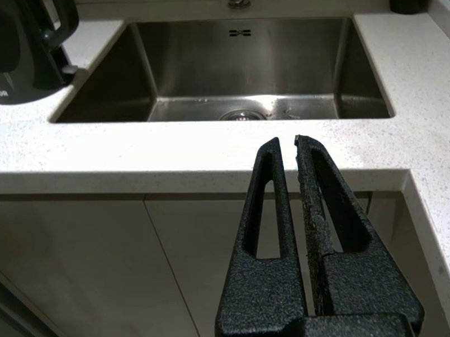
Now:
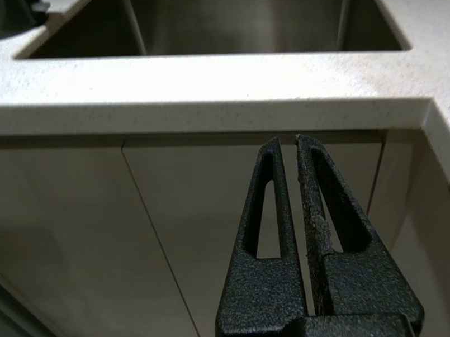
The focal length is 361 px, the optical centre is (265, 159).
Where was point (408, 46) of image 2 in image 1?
[392, 111]
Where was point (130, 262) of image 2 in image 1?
[146, 289]
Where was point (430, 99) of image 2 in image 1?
[407, 170]
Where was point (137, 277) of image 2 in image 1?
[151, 301]
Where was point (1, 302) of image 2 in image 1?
[28, 321]
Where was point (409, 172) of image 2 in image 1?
[392, 221]
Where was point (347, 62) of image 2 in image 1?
[338, 131]
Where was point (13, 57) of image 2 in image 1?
[49, 120]
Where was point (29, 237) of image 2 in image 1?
[58, 269]
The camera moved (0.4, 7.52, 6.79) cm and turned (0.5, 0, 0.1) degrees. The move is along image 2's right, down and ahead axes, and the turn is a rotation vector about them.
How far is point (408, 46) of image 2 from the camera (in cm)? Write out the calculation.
Match in image 1: (392, 111)
Lens distortion: small
Corrected for the turn = (392, 111) rotated by (-0.5, 0, -0.1) degrees = (392, 114)
Disparity in y = 114 - 46 = 68 px
Pixels from centre = 114 - 159 = -45 px
Depth = (focal length * move down - pixels from centre * move ahead) / disparity = (361 * 7.52 - (-45) * 6.79) / 68 = (2714.72 - (-305.55)) / 68 = 3020.27 / 68 = 44.4 cm
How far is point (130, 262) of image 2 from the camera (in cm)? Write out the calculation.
Match in image 1: (146, 289)
Lens distortion: small
Corrected for the turn = (146, 289) rotated by (-0.5, 0, -0.1) degrees = (146, 293)
Disparity in y = 293 - 262 = 31 px
Pixels from centre = 293 - 159 = 134 px
Depth = (focal length * move down - pixels from centre * move ahead) / disparity = (361 * 7.52 - 134 * 6.79) / 31 = (2714.72 - 909.86) / 31 = 1804.86 / 31 = 58.2 cm
